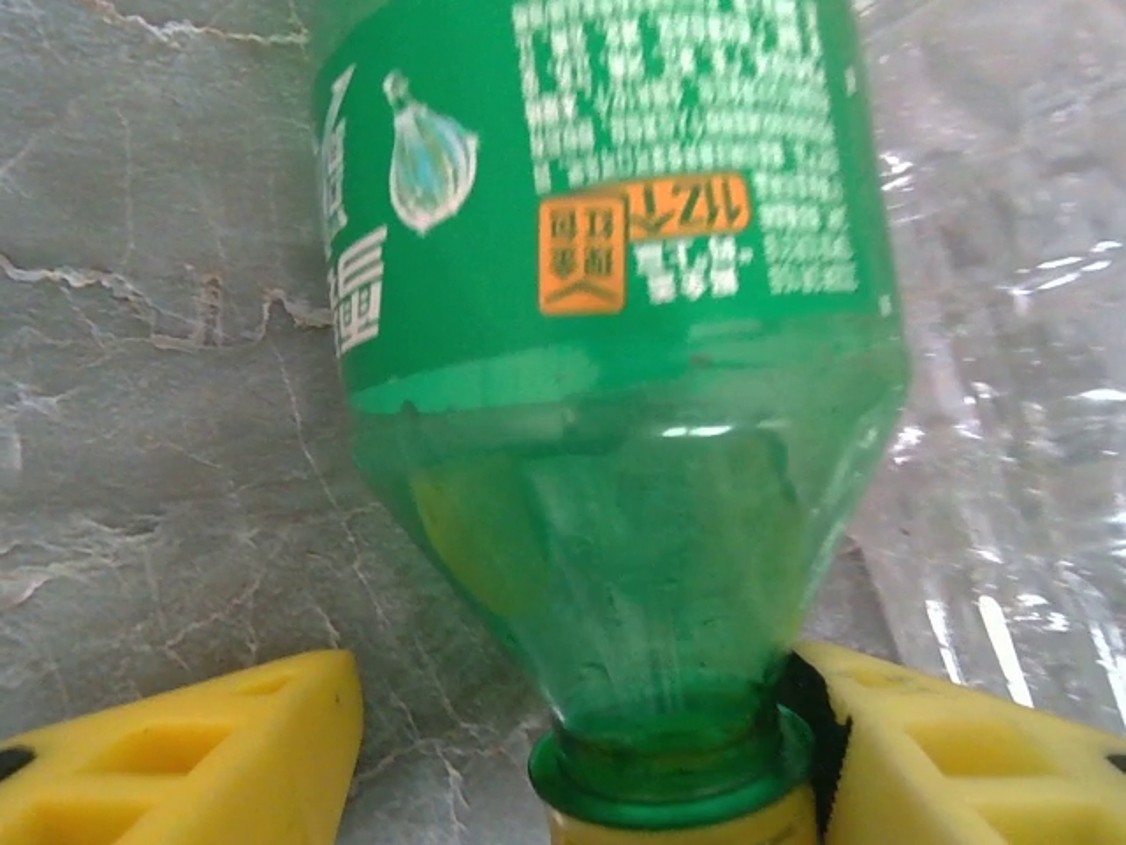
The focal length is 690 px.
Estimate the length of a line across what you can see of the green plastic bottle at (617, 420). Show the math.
True size ≈ 5.3 cm
Endpoints: (354, 442), (905, 397)
Apparent size = √((905 − 354)² + (442 − 397)²) = 553 px
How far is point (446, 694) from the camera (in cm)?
10.1
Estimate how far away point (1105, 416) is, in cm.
17.0
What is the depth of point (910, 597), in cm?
13.9
